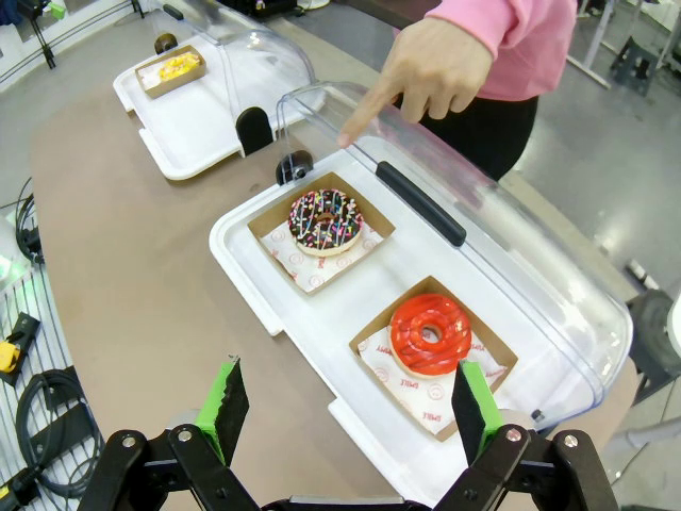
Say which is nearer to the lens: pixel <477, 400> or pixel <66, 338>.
pixel <477, 400>
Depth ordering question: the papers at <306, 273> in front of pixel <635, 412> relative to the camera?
yes
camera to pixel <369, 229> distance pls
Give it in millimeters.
494mm
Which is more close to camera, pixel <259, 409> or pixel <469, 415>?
pixel <469, 415>
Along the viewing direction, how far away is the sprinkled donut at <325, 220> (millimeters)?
477mm
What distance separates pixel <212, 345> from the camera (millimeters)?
437mm
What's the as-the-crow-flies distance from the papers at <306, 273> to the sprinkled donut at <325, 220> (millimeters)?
68mm
